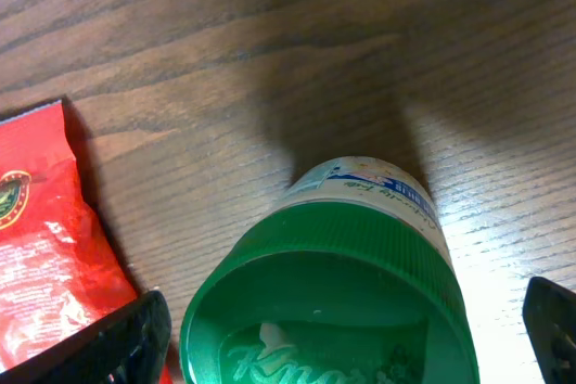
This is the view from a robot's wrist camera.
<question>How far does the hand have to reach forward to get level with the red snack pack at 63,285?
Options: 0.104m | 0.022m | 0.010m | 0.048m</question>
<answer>0.048m</answer>
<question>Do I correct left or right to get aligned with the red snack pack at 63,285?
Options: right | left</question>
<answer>left</answer>
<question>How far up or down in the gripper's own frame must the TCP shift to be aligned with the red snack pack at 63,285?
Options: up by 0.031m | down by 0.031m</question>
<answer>down by 0.031m</answer>
